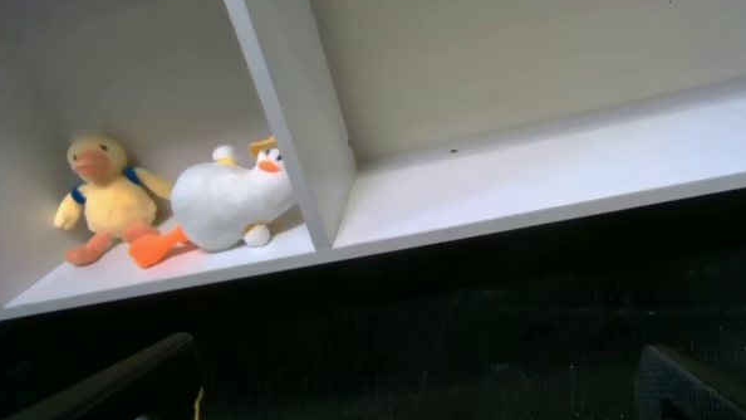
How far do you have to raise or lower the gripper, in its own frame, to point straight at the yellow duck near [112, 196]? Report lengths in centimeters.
down: 10.5 centimeters
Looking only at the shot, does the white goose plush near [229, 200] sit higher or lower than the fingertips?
higher
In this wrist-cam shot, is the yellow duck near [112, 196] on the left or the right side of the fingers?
left
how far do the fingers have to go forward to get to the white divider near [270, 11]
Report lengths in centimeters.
approx. 23.9 centimeters
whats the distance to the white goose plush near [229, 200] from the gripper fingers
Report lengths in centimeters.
approx. 27.4 centimeters
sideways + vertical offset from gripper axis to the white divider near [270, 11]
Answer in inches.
left: 3.6 inches, up: 2.6 inches
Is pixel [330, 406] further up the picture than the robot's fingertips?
no
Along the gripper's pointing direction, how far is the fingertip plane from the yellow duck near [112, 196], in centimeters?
approx. 30.1 centimeters
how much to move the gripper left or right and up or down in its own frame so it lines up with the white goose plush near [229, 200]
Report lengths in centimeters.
left: 14.0 centimeters, down: 7.1 centimeters
